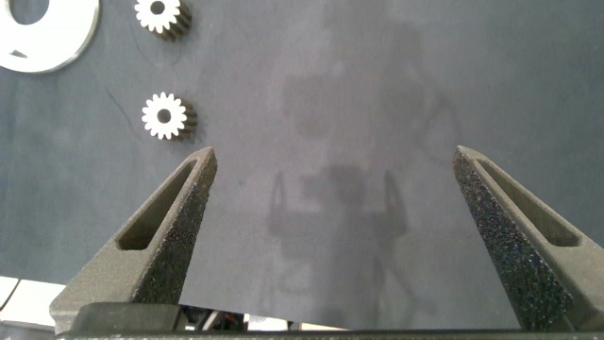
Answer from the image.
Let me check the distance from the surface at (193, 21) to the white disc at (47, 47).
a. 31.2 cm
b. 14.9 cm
b
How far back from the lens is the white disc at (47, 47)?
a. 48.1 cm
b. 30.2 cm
b
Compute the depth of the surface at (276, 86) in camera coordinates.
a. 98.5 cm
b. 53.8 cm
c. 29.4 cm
c
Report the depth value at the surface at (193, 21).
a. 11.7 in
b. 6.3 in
a
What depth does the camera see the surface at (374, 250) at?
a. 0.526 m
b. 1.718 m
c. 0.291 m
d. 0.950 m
c
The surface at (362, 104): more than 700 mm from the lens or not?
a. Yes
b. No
b
